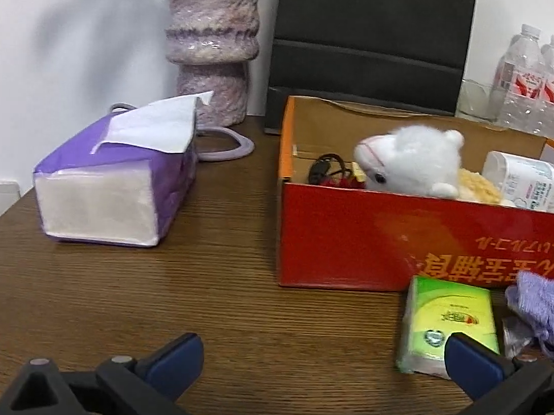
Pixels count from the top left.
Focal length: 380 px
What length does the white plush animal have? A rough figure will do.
6 cm end to end.
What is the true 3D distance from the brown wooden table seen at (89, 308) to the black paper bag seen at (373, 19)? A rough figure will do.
About 45 cm.
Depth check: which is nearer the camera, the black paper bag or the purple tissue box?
The purple tissue box, I think.
